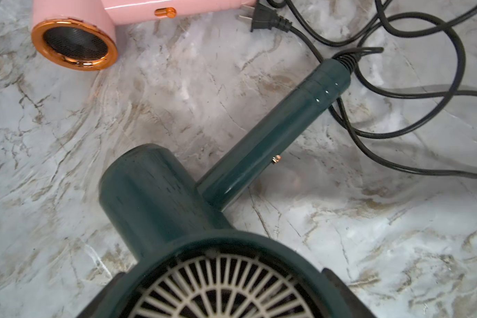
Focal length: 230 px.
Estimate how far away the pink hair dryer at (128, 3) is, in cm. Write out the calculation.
Actual size ≈ 21.1 cm
Opposite edges: (33, 2), (249, 6)
Size in the image = √((249 − 33)² + (6 − 2)²) = 216 px
Distance from the camera = focal length × actual size ÷ size in the image = 230 × 21.1 ÷ 216 = 22.5 cm
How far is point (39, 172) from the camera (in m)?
0.262
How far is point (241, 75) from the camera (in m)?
0.256
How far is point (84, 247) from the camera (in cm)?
24.1
